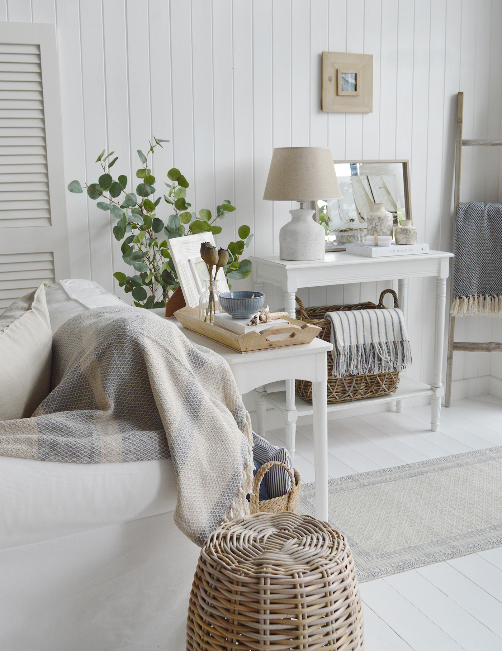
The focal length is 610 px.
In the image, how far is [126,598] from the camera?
1.17 m

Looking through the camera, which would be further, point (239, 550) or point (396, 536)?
point (396, 536)

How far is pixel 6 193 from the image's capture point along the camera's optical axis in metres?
2.36

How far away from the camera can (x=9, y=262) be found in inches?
94.8

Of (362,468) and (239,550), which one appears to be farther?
(362,468)

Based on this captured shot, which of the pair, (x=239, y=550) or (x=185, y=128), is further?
(x=185, y=128)

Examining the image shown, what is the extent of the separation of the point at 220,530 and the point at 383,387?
1.79 meters

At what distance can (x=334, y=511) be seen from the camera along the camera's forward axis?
224 centimetres

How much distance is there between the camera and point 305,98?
2820mm

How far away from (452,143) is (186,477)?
2.66 meters

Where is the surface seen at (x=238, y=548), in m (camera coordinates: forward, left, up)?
(1.09, 0.02, -0.40)

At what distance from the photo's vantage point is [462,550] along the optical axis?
199cm

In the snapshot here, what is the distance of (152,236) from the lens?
2.51 metres

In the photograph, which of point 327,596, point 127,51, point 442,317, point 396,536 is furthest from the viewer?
point 442,317

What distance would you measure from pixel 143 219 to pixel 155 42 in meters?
0.75

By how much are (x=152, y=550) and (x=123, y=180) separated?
1.59 metres

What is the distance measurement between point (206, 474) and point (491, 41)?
297 cm

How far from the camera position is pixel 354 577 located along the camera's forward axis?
3.54ft

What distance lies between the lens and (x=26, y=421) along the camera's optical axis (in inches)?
45.3

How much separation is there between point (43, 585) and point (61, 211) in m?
1.69

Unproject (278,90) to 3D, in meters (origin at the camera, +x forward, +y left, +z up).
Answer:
(2.76, -0.12, 1.06)

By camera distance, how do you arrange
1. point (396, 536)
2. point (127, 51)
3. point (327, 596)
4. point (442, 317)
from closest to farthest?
point (327, 596) < point (396, 536) < point (127, 51) < point (442, 317)

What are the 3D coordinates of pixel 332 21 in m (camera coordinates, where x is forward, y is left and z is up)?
(2.81, -0.37, 1.40)
